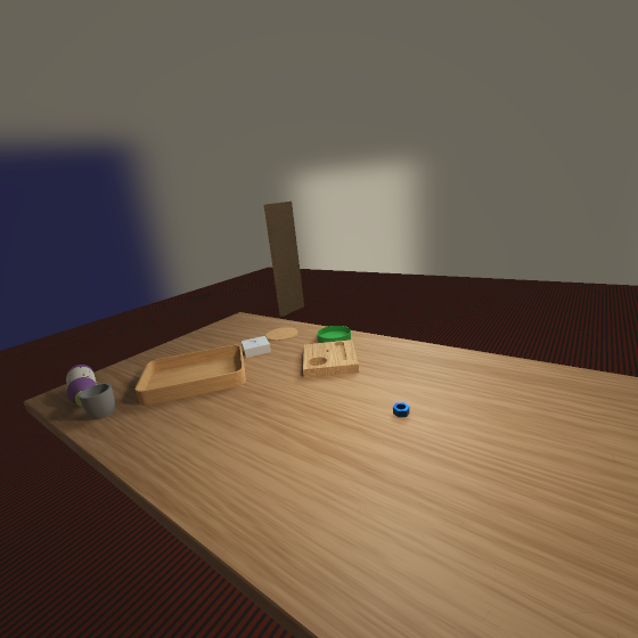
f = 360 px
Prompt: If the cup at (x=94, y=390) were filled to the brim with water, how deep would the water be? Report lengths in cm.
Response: 5

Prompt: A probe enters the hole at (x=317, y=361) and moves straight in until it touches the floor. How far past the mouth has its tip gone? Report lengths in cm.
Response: 2

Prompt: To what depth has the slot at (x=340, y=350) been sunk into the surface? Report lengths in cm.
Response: 1

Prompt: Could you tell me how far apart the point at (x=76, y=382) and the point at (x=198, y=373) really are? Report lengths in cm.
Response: 25

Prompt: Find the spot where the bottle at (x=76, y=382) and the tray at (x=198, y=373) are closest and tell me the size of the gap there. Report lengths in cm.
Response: 9

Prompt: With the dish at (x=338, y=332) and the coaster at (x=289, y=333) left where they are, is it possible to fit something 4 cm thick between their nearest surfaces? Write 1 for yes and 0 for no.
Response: 1

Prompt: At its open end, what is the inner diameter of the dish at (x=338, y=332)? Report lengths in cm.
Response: 9

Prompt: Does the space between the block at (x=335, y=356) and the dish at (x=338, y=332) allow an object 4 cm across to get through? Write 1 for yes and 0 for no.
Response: 0

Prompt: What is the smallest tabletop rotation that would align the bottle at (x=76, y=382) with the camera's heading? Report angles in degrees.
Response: 34

